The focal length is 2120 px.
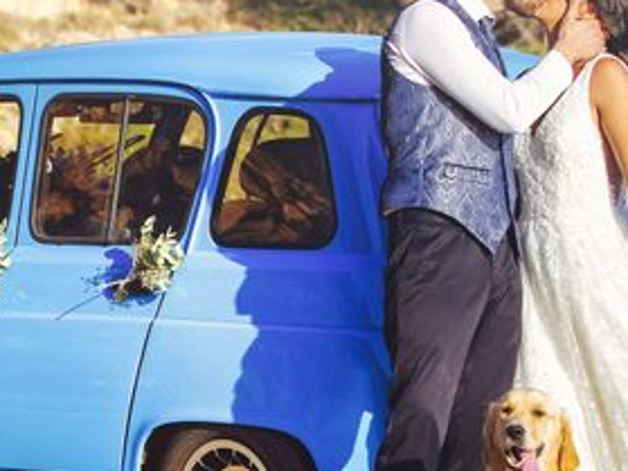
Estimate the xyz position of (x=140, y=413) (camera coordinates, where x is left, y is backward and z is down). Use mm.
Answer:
(607, -7411, 623)

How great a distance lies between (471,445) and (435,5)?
1.47 m

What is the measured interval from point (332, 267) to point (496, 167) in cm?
65

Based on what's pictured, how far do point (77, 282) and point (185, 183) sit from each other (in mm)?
533

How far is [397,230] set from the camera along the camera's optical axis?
6894 millimetres

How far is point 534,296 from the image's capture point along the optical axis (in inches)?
291

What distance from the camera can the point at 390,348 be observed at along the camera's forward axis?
22.7 ft

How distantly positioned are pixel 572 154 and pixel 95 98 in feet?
5.94

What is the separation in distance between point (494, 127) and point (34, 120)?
6.64ft

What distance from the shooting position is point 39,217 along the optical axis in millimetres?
7924

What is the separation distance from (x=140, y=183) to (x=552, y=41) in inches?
61.6

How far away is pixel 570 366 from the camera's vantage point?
7.37m

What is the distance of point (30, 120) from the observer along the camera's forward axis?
807cm

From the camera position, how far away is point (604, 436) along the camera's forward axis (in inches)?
287

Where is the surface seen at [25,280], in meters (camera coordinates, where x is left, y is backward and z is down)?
(1.06, -7.78, 0.16)

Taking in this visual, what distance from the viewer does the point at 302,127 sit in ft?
24.5

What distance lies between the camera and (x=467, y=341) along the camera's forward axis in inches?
272

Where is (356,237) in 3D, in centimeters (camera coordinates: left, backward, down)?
(-14, -722, 1)
